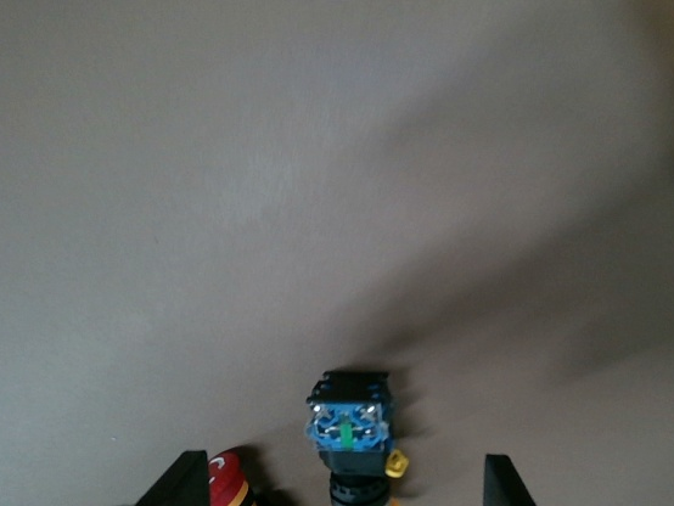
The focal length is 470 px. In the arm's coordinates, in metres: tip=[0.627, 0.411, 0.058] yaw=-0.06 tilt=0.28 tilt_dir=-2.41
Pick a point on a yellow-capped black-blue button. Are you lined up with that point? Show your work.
Yellow-capped black-blue button: pixel (352, 451)
Going straight down, the gripper lands at: (370, 415)
Error right in the picture ≈ -0.008 m
Error up in the picture ≈ -0.019 m
Picture right, in the arm's axes = (cos(yaw), sin(yaw)) = (cos(-0.06), sin(-0.06)) = (0.998, -0.060)
Picture up, in the arm's axes = (-sin(yaw), cos(yaw)) = (0.060, 0.998)
Move = error right × picture right + error up × picture up = -0.008 × (0.998, -0.060) + (-0.019) × (0.060, 0.998) = (-0.009, -0.018) m
New position = tip + move = (0.627, 0.411) + (-0.009, -0.018) = (0.618, 0.393) m
Distance to move = √((-0.009)² + (-0.018)²) = 0.02012 m
Lined up (within 0.02 m)? 0.02012 ≥ 0.02, so no
